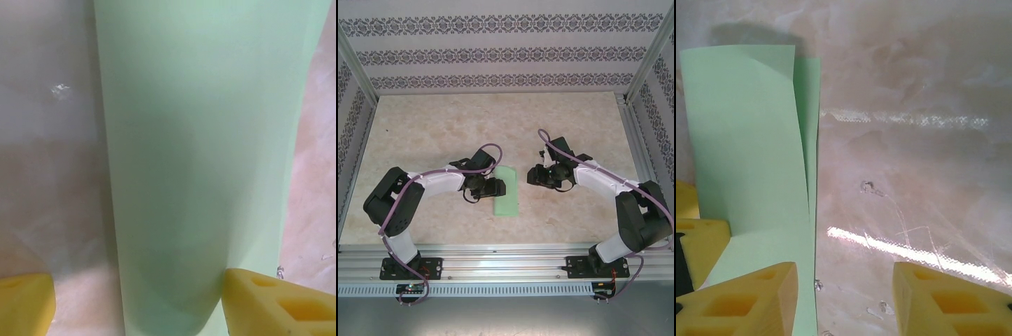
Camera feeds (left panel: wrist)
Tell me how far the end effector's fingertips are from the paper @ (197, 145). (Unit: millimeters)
48

